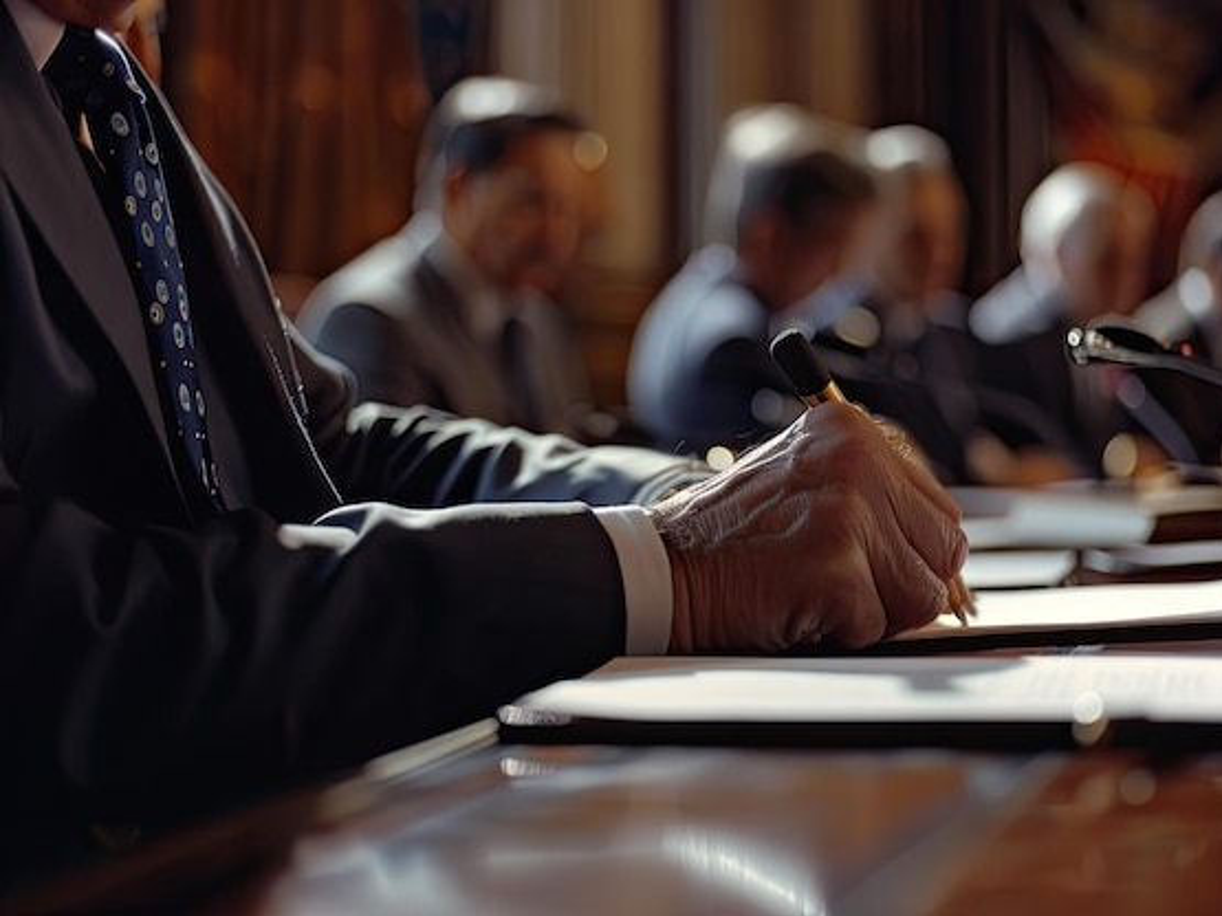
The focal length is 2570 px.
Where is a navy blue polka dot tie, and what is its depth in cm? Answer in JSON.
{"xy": [142, 225], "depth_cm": 133.9}
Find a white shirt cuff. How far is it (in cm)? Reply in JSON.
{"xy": [641, 575], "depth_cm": 117.8}
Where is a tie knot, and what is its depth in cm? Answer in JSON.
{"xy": [91, 71], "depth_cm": 138.1}
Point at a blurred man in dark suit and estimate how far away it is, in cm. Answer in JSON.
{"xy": [474, 267], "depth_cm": 342.4}
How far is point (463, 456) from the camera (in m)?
1.69
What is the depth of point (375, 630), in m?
1.09
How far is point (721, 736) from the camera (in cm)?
107.5
